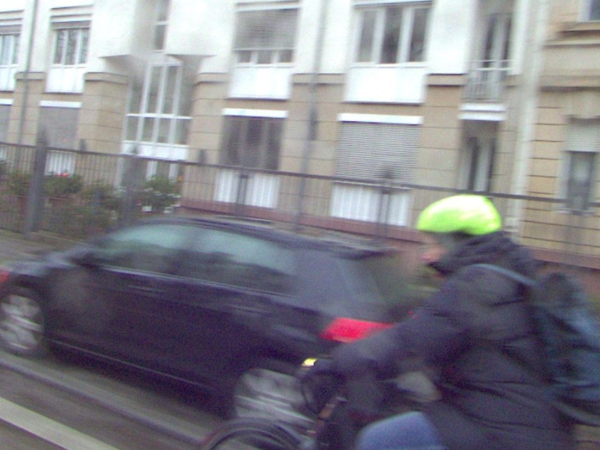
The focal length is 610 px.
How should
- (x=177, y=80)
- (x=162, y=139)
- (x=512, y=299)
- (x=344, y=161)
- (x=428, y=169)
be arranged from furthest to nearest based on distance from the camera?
(x=177, y=80) → (x=162, y=139) → (x=344, y=161) → (x=428, y=169) → (x=512, y=299)

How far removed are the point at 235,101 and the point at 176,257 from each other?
13352 millimetres

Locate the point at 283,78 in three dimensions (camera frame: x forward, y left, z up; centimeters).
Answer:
(1697, 48, 395)

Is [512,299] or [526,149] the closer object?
[512,299]

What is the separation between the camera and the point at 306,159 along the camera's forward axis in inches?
635

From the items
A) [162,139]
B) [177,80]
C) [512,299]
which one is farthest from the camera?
[177,80]

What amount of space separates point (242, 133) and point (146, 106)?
450cm

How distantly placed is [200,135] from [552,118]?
378 inches

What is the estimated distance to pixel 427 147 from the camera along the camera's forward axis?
1473 centimetres

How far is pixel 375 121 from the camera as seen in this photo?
15.4 meters

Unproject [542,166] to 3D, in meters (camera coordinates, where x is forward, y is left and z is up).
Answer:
(13.53, -5.30, 1.25)

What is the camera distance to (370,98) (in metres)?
15.7

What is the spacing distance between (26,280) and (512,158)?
37.1ft

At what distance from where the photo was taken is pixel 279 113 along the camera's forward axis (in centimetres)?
1675

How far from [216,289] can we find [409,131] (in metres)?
11.5

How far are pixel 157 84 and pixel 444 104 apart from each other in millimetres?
11098

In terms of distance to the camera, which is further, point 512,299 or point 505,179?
point 505,179

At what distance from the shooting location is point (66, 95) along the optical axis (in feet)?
68.3

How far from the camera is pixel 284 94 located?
1693 cm

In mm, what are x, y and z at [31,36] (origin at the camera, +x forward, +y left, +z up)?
(21899, 9929, 6696)

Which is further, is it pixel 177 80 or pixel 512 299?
pixel 177 80

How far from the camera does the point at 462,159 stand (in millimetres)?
14919

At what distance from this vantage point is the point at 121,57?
19389 millimetres
